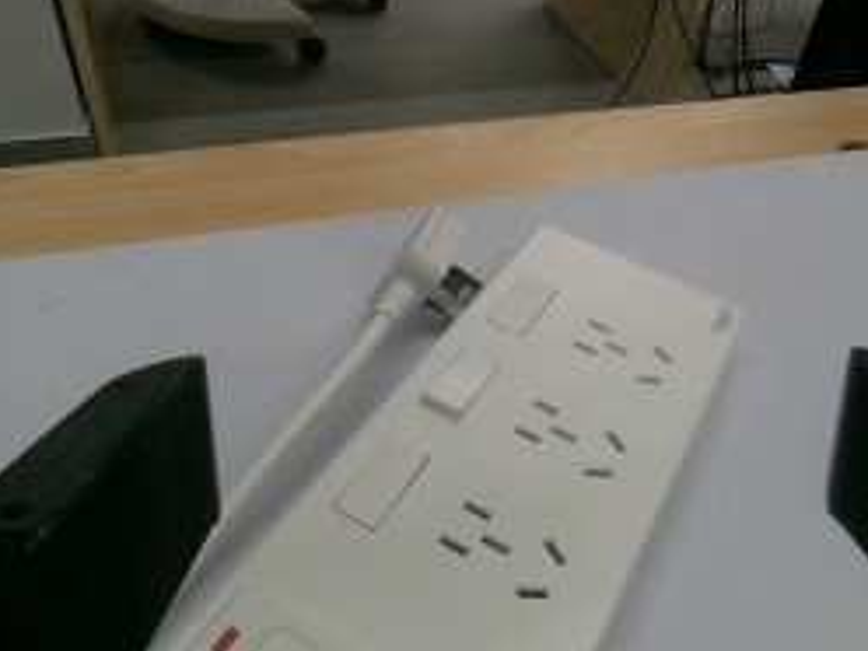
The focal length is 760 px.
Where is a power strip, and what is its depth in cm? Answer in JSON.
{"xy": [390, 649], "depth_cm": 17.8}
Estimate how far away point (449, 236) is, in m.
0.278
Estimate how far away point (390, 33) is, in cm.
190.2
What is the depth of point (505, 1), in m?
2.114
